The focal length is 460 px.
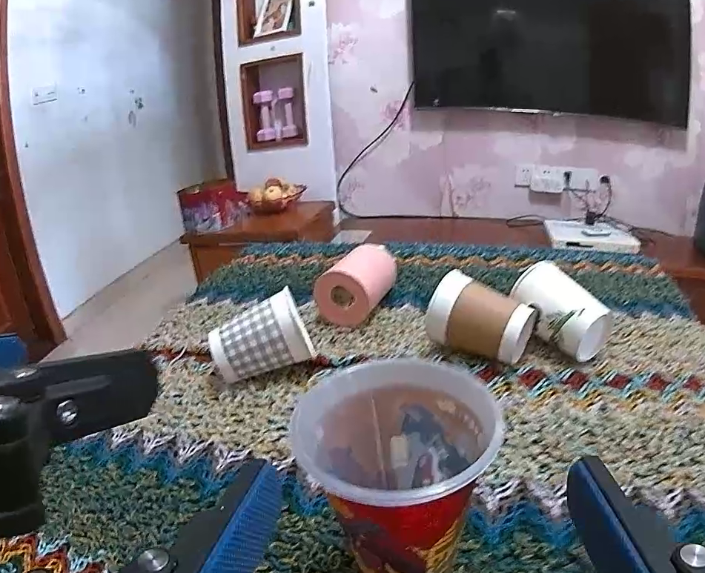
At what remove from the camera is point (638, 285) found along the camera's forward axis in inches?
19.87

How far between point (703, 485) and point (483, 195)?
5.378 feet

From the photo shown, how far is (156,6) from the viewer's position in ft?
7.85

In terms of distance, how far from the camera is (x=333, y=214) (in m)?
1.87

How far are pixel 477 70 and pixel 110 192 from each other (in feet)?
6.77

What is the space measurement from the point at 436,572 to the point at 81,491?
28.7 centimetres

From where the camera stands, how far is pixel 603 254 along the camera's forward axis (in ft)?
2.01

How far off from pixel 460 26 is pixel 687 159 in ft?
3.37

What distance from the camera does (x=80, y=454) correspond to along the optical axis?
1.123 ft

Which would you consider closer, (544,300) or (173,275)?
(544,300)

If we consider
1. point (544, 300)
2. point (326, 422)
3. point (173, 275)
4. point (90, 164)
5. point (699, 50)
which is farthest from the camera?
point (173, 275)

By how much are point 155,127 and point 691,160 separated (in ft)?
9.65

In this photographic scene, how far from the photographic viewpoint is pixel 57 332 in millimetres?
1999

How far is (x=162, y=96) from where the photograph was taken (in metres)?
2.67

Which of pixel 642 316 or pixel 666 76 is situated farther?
pixel 666 76

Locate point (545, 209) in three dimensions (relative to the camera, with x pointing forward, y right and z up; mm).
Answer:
(1695, 757, 323)

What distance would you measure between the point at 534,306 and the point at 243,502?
360mm

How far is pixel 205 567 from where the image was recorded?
0.229ft

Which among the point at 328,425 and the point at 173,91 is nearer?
the point at 328,425

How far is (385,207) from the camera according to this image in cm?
190.4

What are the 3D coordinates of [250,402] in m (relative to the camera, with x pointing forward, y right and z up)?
(0.383, -0.091, -0.098)

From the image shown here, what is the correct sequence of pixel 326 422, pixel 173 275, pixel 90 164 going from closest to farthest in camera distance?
pixel 326 422, pixel 90 164, pixel 173 275

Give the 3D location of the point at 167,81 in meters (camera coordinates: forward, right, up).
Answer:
(2.686, -1.273, 1.383)
